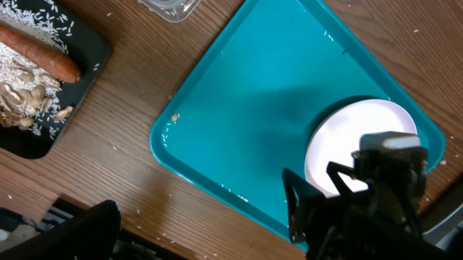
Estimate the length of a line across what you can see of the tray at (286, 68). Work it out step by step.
Actual size ≈ 30.4 cm
Edges: (217, 197), (371, 54)
Size in pixels = √((371 - 217)² + (197 - 54)²) = 210 px
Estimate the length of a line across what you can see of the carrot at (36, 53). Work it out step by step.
Actual size ≈ 2.4 cm
Edges: (32, 61), (44, 43)
Size in pixels = √((44 - 32)² + (61 - 43)²) = 22 px
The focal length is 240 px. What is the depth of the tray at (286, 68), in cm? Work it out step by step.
Depth = focal length × actual size / size in pixels = 240 × 30.4 / 210 = 34.7 cm
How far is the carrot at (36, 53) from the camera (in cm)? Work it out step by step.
Depth = focal length × actual size / size in pixels = 240 × 2.4 / 22 = 26.2 cm
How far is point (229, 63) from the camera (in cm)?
31.4
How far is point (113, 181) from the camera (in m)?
0.353
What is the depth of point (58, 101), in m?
0.298
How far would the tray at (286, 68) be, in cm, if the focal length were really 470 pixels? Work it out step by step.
Depth = focal length × actual size / size in pixels = 470 × 30.4 / 210 = 68.0 cm
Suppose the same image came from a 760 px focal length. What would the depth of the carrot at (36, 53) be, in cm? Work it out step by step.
Depth = focal length × actual size / size in pixels = 760 × 2.4 / 22 = 82.9 cm
